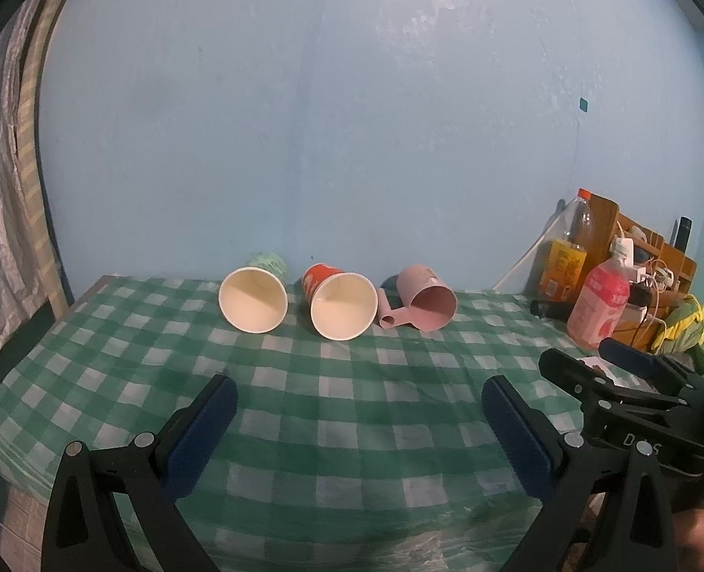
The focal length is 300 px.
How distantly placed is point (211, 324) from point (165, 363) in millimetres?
93

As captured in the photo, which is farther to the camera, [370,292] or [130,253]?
[130,253]

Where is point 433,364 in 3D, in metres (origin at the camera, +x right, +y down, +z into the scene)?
(0.103, 0.099, 0.355)

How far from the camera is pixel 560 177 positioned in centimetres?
48.7

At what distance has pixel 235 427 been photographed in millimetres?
230

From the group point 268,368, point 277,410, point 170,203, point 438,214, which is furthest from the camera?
point 438,214

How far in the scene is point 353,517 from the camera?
169 mm

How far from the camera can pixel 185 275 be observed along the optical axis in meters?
0.464

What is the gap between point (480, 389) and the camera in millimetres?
317

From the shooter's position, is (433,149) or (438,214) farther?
(438,214)

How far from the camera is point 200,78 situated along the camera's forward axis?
0.326m

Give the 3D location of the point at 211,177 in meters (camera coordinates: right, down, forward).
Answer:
(-0.221, -0.171, 0.403)

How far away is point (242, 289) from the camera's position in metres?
0.368

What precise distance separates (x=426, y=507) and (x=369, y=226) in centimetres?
41.0

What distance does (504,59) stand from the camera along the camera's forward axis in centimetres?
36.6

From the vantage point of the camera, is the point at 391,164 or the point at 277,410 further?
the point at 391,164

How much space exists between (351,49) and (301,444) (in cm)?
51.6

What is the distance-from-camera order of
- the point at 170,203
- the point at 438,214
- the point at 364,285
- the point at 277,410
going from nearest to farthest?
1. the point at 277,410
2. the point at 364,285
3. the point at 170,203
4. the point at 438,214

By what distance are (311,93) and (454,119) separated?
23.6 cm

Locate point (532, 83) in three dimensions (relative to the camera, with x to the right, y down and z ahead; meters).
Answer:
(0.346, -0.395, 0.390)

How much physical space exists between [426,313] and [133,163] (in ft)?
1.800

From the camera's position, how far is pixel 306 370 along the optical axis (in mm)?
316

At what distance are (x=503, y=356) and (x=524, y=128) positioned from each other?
1.389 feet
